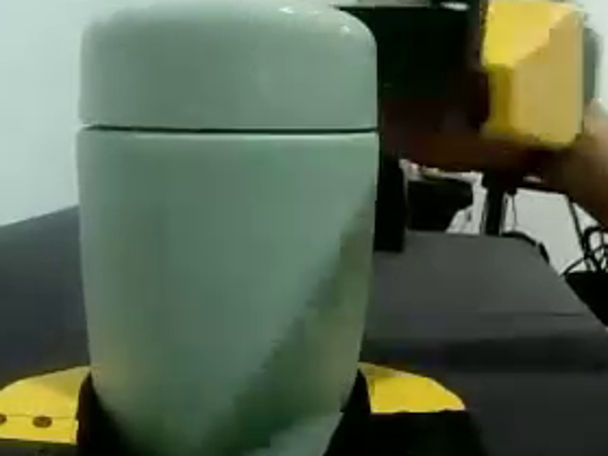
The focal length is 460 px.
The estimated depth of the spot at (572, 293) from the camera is 402 mm.
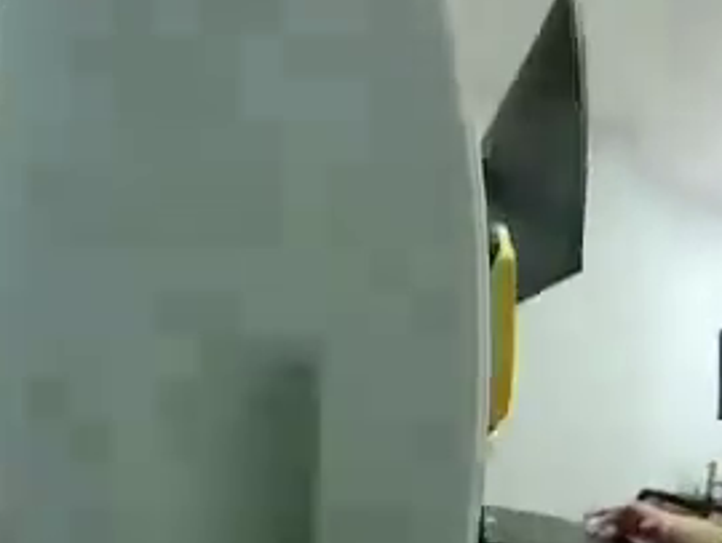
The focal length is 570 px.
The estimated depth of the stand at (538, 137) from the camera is 636 mm.
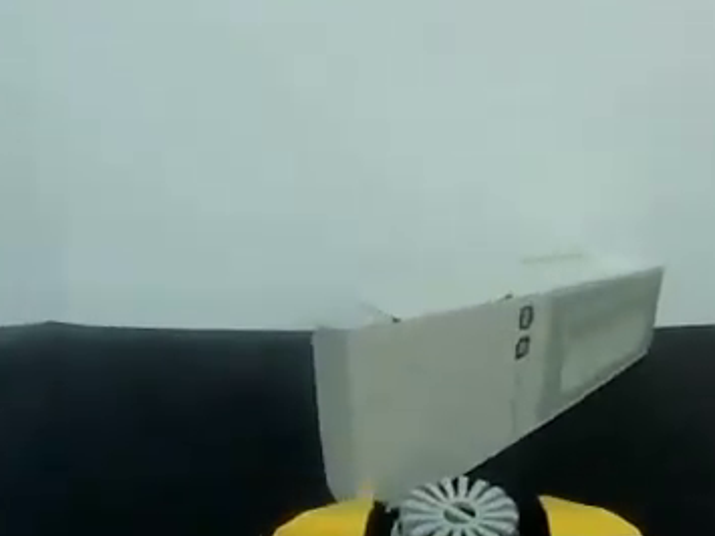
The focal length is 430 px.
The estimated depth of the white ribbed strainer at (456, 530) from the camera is 98 mm.
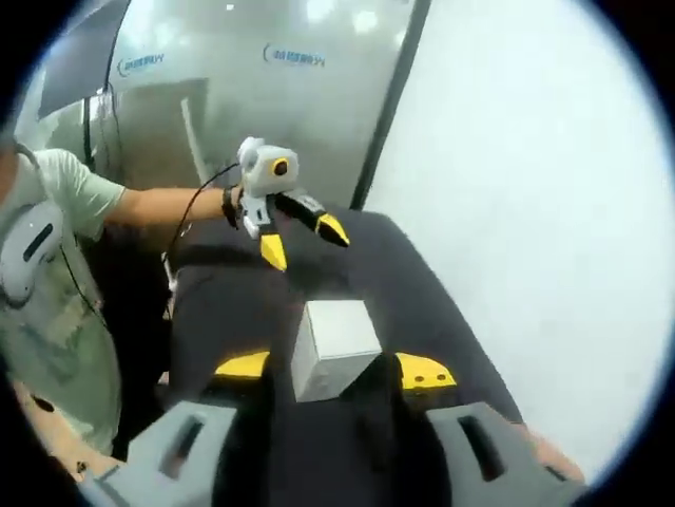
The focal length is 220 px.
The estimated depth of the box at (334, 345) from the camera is 197 mm.
